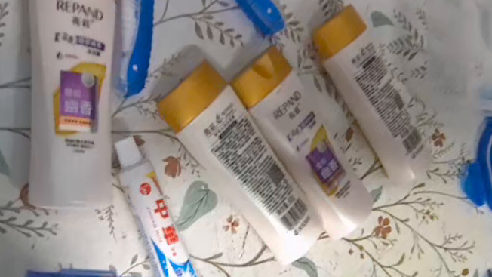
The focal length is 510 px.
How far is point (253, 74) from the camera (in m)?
0.293
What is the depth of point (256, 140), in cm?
28.9
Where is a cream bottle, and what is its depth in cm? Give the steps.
Pixel: (273, 94)
Endpoints: (254, 62), (359, 225)
Size in the image = √((359 − 254)² + (225 − 62)²) = 194 px
Actual size ≈ 11.6 cm
Distance = focal length × actual size / size in the image = 510 × 11.6 / 194 = 30.5 cm
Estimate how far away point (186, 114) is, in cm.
27.4
